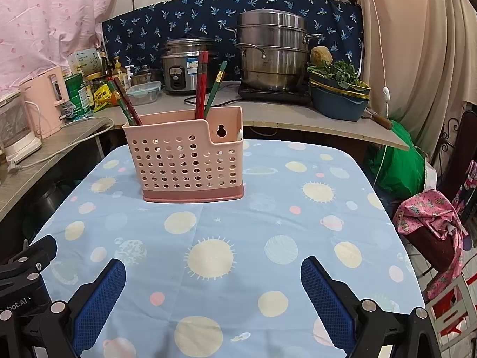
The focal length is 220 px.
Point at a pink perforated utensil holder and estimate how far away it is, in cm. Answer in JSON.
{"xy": [186, 158], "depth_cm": 32.8}
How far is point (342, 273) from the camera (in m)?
0.242
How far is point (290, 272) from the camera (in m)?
0.257
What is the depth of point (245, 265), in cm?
27.4
